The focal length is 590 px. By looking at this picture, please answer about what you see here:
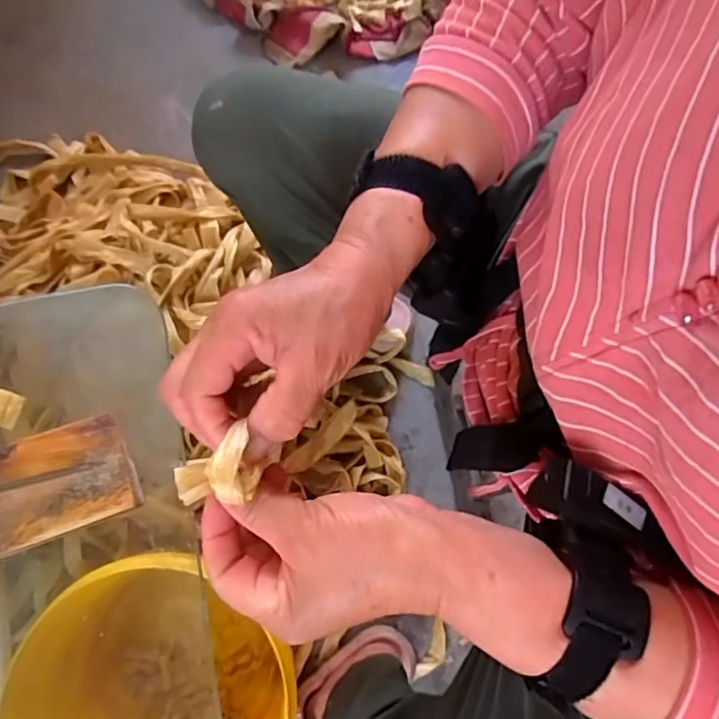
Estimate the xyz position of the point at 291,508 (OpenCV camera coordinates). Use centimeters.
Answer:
(-3.1, 6.8, 26.2)

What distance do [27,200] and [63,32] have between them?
0.30 meters

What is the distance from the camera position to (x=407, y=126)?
31.7 centimetres

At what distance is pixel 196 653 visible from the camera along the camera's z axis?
0.72m

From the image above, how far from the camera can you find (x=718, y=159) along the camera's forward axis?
7.61 inches

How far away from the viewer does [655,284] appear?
0.25 metres

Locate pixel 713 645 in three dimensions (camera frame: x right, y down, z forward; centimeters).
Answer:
(15.2, 12.4, 25.9)

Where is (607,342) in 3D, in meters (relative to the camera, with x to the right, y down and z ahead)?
(0.116, -0.008, 0.284)

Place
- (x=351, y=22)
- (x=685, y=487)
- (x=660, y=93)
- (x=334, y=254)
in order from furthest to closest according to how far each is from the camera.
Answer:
(x=351, y=22) → (x=334, y=254) → (x=685, y=487) → (x=660, y=93)

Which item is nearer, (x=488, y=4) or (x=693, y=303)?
(x=693, y=303)

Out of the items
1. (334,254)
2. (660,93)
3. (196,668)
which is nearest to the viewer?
(660,93)

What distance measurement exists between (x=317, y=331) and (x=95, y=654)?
1.937 ft

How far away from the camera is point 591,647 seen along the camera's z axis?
254 millimetres

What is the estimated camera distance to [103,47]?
965 mm

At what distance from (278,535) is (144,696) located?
56.8cm

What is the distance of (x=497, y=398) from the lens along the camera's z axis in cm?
39.6

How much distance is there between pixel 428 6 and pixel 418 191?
0.87m

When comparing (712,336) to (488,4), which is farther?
(488,4)

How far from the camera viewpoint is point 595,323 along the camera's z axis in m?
0.28

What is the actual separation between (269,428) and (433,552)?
8.9 centimetres

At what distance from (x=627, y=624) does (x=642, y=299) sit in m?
0.14

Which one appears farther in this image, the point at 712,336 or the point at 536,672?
the point at 536,672

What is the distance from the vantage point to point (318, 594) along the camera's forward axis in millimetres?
250
